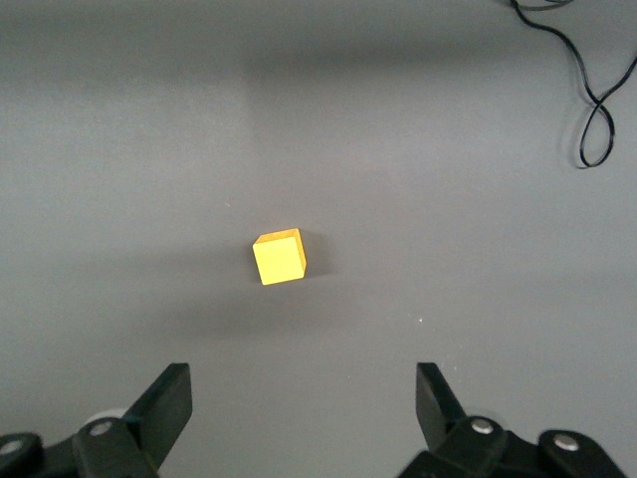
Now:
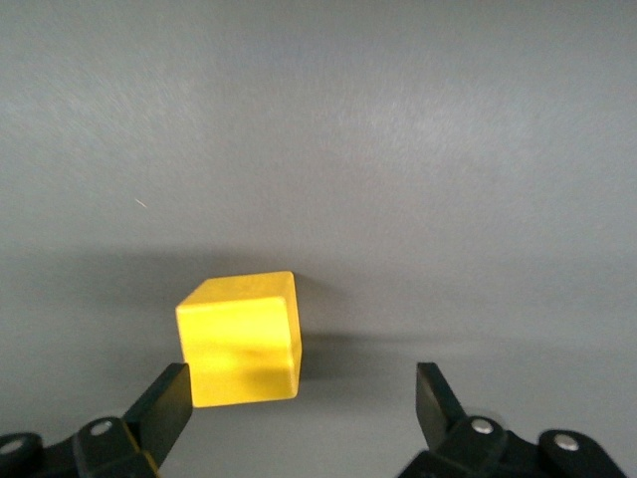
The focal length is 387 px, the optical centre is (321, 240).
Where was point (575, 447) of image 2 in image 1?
on the gripper
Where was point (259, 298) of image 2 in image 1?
[281, 239]
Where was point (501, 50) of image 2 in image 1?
[378, 118]
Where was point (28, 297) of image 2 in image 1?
[179, 251]
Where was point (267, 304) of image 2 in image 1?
[284, 240]
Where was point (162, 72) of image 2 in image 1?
[228, 146]
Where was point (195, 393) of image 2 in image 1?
[260, 278]
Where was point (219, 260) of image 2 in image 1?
[262, 226]
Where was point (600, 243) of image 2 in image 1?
[438, 201]
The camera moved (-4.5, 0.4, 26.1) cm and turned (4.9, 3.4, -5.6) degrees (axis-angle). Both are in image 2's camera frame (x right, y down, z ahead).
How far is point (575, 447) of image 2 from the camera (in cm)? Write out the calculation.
Same point in image 1: it moves with the camera, so can't triangulate
Depth by eye ≈ 9.3 cm
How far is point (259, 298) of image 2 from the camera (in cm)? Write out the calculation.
Same point in image 1: (281, 239)
Lens distortion: small
With the camera's turn undone = (281, 239) rotated by (-4.9, -3.4, 5.6) degrees = (256, 267)
Disparity in y = 267 - 298 = -31 px
Pixels from centre = 267 - 240 = 27 px
Depth = (focal length · move down - pixels from centre · move ahead) / disparity = (387 · 0.4 - 27 · 26.1) / (-31) = (154.8 - 704.7) / (-31) = -549.9 / (-31) = 17.7 cm
